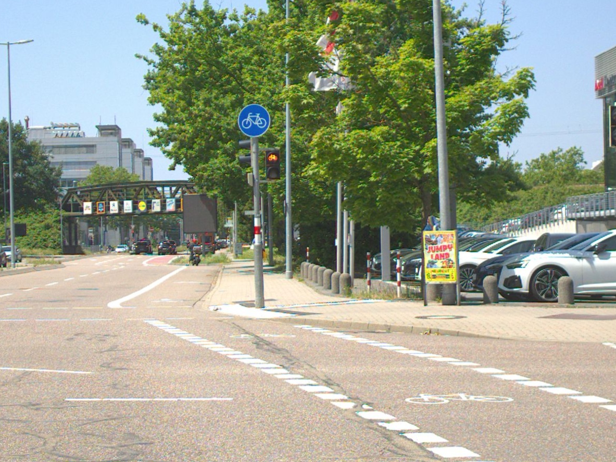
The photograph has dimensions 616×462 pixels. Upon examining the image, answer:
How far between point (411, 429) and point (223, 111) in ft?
169

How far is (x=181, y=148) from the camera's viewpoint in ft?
223

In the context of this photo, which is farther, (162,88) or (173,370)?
(162,88)

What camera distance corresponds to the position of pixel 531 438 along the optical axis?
12387 millimetres

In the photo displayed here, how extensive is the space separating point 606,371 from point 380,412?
4260mm

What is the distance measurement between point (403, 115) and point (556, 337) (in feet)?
36.4

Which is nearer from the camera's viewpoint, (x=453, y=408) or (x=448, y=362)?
(x=453, y=408)

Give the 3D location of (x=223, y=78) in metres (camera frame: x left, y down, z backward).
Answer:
(3.13, -5.59, -66.03)

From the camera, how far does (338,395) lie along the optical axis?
15182 millimetres

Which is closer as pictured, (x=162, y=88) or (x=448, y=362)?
(x=448, y=362)

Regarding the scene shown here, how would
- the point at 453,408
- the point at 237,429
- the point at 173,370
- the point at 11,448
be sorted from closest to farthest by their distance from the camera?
the point at 11,448
the point at 237,429
the point at 453,408
the point at 173,370

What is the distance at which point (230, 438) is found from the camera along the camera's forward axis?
12.3 metres

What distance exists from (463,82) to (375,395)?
19653mm

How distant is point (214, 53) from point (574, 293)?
1549 inches

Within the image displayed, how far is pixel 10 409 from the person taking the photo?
14.2 meters

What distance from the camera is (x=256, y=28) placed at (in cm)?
6568

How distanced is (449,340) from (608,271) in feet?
33.5

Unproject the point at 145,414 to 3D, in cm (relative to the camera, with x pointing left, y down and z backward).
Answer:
(127, 143, -1388)

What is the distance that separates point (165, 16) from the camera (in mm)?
66883

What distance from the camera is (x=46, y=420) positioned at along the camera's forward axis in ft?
44.2

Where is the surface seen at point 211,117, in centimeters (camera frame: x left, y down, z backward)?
(360, -421, -6669)

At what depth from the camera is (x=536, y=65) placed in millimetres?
34741

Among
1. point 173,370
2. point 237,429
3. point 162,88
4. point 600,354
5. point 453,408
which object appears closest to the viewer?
point 237,429
